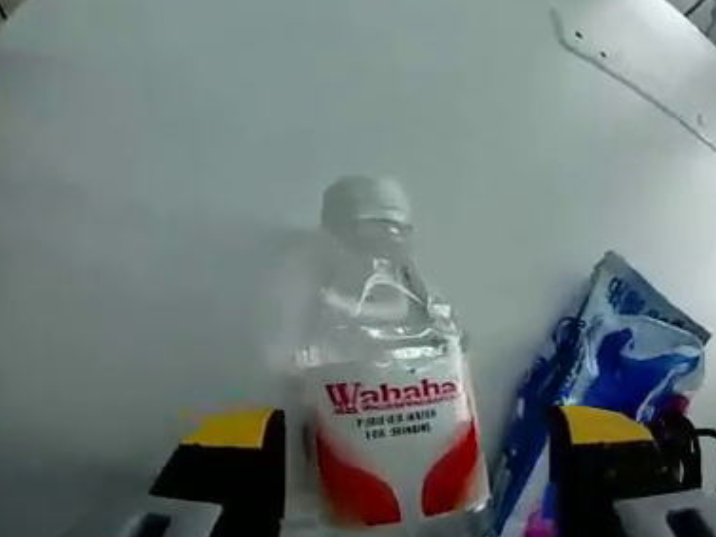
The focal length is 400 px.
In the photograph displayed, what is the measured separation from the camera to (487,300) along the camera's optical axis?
0.184 meters

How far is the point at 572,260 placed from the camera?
206 millimetres

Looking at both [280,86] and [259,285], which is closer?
[259,285]

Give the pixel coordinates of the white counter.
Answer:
[179,164]

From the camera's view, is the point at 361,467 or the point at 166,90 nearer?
the point at 361,467

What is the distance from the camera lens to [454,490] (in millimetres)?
98

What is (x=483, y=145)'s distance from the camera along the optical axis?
21.8cm

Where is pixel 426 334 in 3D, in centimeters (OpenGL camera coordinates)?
(2.0, -2.0, -11.6)

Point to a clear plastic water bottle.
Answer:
(384, 439)

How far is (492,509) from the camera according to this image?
13.8cm

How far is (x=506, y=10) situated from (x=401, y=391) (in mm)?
343

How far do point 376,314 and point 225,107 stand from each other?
0.135 m

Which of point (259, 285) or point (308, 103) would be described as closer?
point (259, 285)

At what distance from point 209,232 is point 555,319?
0.568 feet

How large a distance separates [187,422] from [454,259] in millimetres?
139

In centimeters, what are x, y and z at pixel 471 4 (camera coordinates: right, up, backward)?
(9.0, 22.3, -27.5)

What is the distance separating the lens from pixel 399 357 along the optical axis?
0.361 feet

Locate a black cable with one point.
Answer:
(692,448)

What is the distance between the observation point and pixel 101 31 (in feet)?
0.585

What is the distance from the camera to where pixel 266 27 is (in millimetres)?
208
